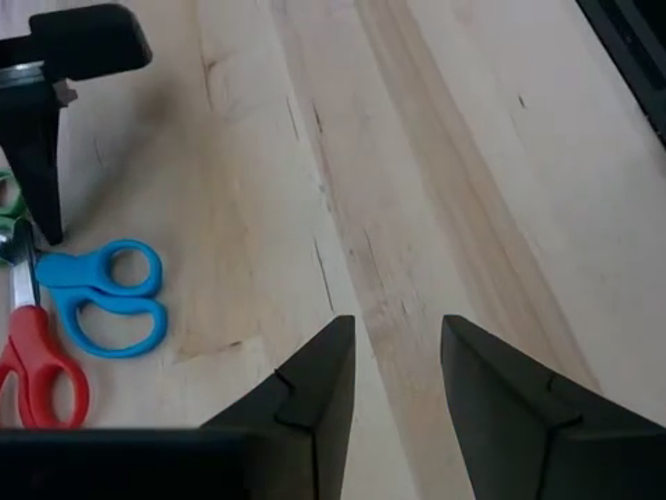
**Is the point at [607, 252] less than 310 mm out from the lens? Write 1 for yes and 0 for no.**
1

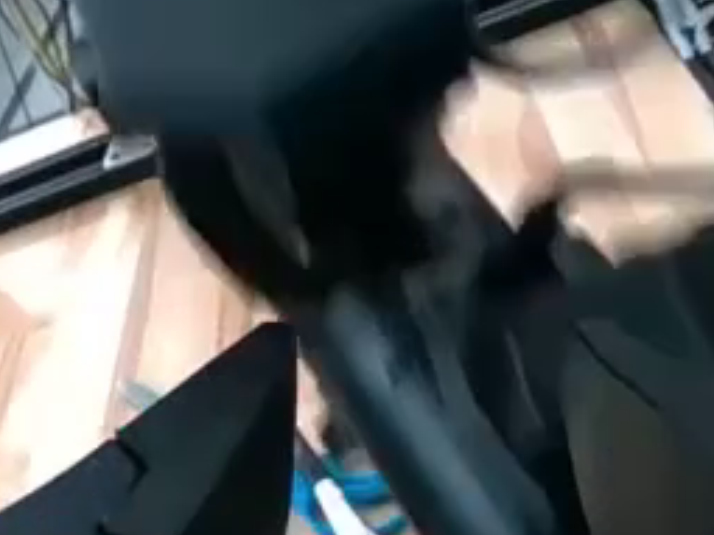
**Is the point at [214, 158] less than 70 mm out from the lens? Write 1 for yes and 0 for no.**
0

